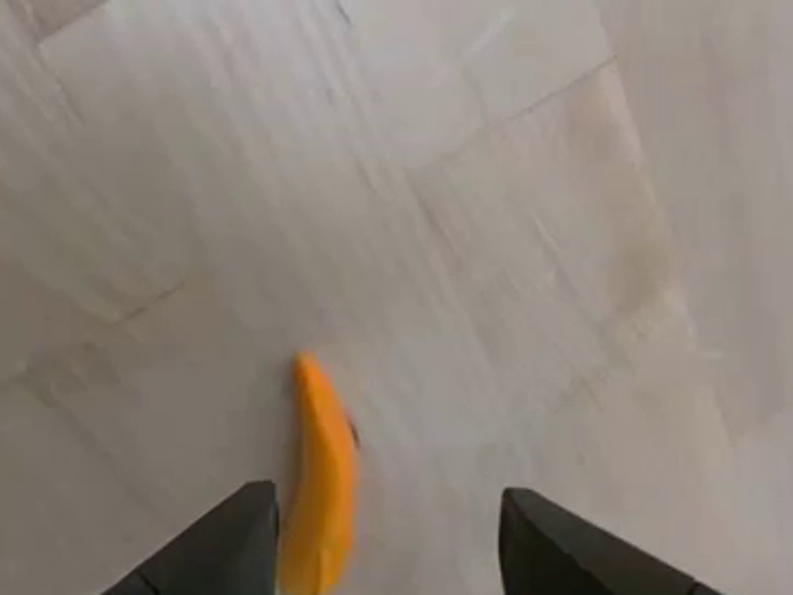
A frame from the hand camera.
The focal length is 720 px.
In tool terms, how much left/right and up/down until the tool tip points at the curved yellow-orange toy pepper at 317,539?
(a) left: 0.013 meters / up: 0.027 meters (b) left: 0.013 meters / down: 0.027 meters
b

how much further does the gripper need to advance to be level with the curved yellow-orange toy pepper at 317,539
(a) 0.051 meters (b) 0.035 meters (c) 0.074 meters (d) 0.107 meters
b

